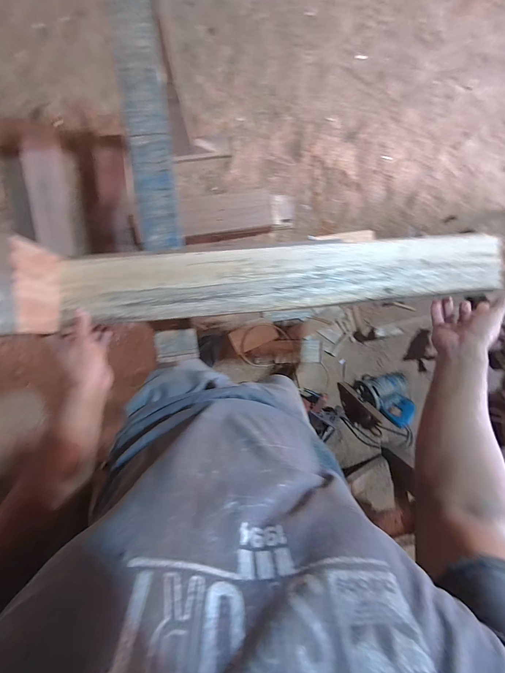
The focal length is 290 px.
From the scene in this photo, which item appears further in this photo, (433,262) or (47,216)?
(47,216)

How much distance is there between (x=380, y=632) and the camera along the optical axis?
16.3 centimetres

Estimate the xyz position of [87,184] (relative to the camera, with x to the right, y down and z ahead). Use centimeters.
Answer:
(-69.1, -63.6, 122.1)

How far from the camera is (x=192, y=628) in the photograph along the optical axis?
15.5 cm

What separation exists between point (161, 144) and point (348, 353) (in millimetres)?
1105

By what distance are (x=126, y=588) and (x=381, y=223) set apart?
148.8 cm

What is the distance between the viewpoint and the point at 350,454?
1.262 m

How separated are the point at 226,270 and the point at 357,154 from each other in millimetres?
1228

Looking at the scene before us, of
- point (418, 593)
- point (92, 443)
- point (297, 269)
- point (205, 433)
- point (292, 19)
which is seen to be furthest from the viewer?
point (292, 19)

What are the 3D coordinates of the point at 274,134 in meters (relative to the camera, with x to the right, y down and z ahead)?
(0.099, -0.903, 1.306)

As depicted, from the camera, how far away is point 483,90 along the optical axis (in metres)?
1.353

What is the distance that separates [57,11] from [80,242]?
90.6 cm

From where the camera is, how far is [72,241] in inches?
48.59

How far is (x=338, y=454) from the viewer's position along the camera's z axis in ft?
4.148

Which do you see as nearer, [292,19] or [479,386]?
[479,386]

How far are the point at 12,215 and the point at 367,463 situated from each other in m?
1.862

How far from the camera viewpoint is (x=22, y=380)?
4.063 ft

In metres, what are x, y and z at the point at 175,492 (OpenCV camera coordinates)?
(-0.062, 0.125, 0.234)

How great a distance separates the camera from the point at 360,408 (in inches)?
52.67

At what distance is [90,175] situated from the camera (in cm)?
122.4

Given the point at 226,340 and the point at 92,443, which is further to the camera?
the point at 226,340

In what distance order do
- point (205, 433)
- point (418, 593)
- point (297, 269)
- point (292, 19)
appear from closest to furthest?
point (418, 593), point (205, 433), point (297, 269), point (292, 19)

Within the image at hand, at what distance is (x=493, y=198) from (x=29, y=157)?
6.656ft
